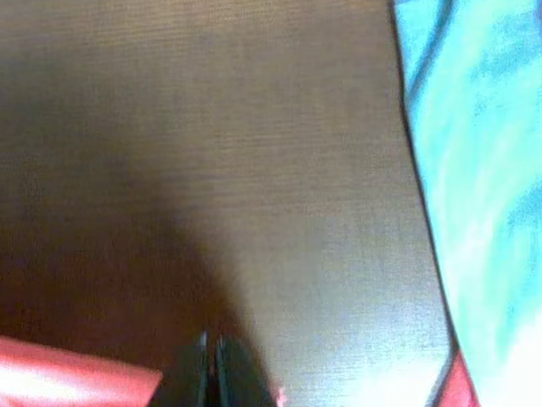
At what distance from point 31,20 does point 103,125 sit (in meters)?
0.07

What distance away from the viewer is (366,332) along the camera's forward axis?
0.817ft

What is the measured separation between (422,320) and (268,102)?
14.6cm

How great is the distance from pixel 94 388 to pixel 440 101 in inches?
9.53

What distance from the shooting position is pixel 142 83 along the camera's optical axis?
237mm

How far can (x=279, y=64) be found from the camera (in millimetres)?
239

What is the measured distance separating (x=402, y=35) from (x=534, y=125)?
80 millimetres

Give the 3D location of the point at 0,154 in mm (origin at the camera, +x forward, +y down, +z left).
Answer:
(236, -29, 159)

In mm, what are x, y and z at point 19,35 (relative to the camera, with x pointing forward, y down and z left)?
(232, -98, 145)

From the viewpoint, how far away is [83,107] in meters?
0.24

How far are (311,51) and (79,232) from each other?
6.51 inches

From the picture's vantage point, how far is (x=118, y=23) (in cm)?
23.4

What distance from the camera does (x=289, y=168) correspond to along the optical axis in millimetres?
242

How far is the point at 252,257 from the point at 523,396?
153 mm

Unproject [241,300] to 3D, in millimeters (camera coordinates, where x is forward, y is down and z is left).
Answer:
(246, 55, 17)

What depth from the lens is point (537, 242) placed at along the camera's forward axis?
0.24 m

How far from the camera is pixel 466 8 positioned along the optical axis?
234 mm

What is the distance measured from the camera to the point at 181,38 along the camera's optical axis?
0.24m
